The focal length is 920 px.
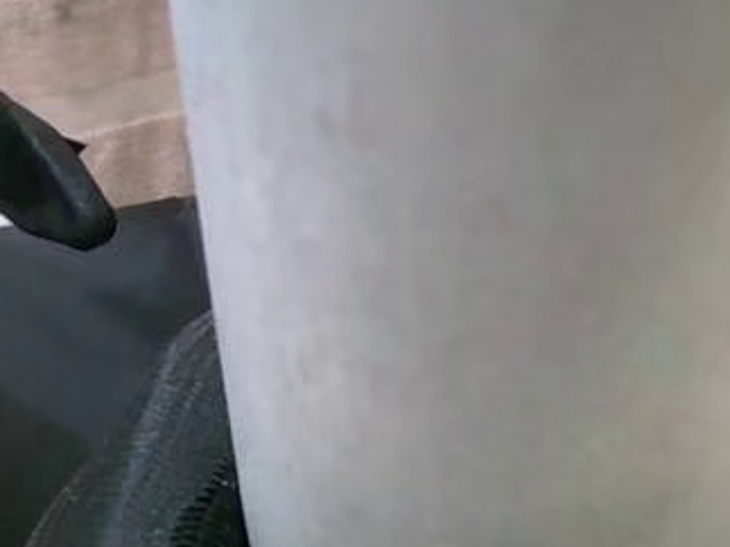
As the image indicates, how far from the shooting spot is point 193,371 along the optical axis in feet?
0.24

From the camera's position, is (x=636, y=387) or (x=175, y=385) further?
(x=175, y=385)

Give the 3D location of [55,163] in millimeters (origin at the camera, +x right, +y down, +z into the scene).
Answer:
(-76, -27, 225)

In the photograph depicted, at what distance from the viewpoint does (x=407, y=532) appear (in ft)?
0.18

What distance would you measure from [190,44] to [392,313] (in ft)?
0.07

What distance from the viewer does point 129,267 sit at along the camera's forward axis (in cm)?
40.5

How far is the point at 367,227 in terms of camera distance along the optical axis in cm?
5.0

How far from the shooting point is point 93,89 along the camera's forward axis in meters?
0.78

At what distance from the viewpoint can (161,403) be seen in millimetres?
70

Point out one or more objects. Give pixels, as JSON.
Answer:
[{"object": "leg", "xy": [557, 148]}]

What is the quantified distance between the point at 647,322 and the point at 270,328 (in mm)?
21

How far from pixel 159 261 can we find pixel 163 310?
0.04 metres

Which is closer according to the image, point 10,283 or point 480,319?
point 480,319

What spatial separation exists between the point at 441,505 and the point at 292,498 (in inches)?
0.40

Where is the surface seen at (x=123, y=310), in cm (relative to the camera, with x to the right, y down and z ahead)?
(-9.8, 1.5, 37.8)

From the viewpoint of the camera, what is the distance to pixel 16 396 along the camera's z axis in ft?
1.11

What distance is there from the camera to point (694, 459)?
5.3 cm

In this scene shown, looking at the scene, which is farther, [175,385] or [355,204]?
[175,385]
